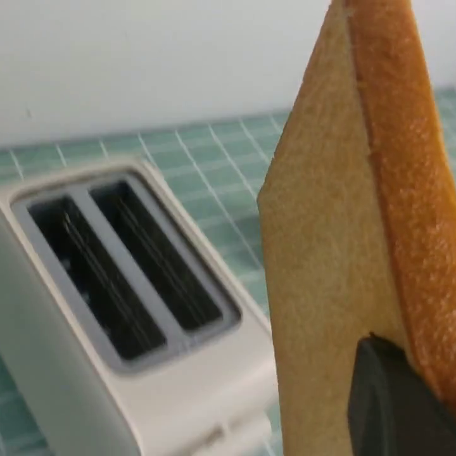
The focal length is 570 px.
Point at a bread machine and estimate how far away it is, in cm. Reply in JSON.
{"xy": [27, 329], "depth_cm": 36.5}
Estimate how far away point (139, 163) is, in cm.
41.8
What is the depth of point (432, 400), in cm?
8.8
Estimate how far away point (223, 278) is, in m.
0.38
